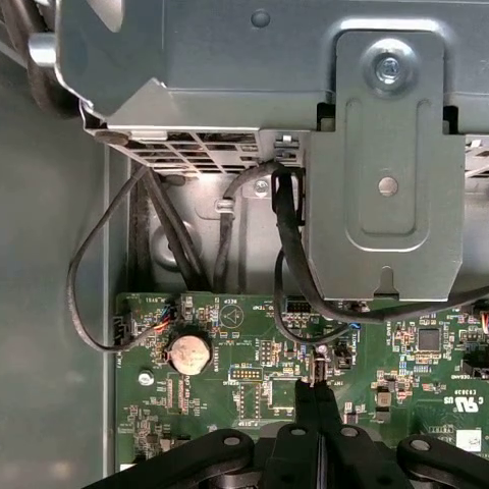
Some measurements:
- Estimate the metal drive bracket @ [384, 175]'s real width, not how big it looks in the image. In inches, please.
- About 1.9 inches across.
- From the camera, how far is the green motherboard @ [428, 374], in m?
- Looks like 0.212 meters.
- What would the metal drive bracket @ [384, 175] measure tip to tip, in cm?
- That's around 8.1 centimeters.
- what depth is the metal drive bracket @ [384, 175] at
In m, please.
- Approximately 0.126 meters.
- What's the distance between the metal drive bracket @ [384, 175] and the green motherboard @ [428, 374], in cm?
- It's about 13.1 centimeters.
